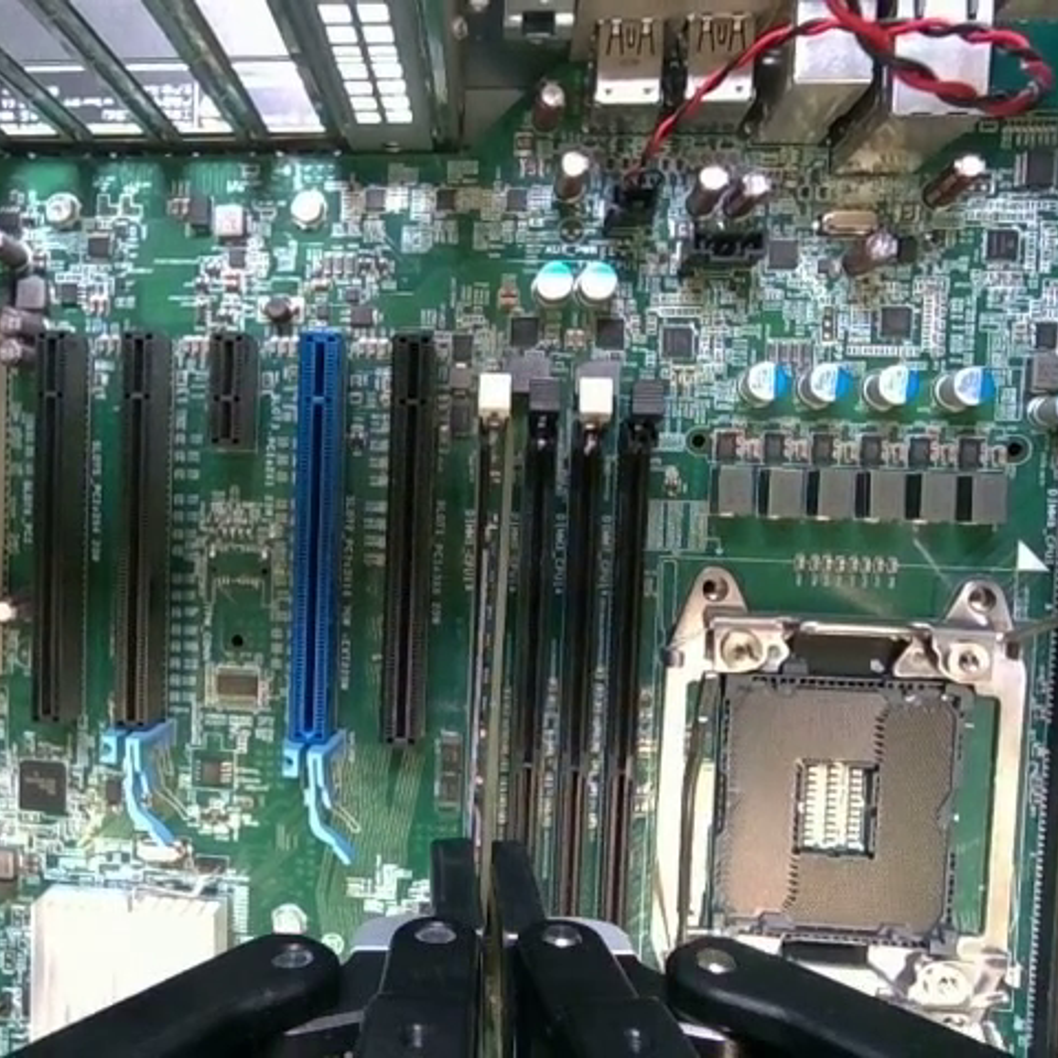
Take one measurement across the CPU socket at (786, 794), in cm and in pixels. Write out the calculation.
True size ≈ 7.8 cm
Edges: (655, 787), (1019, 807)
Apparent size = √((1019 - 655)² + (807 - 787)²) = 365 px
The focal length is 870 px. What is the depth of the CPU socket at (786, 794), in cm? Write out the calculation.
Distance = focal length · true size / apparent size = 870 · 7.8 / 365 = 18.6 cm
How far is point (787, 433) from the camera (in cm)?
19.0
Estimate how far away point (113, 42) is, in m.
0.156
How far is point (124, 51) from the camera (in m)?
0.159
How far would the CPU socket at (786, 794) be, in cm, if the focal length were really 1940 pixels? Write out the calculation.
Distance = focal length · true size / apparent size = 1940 · 7.8 / 365 = 41.5 cm
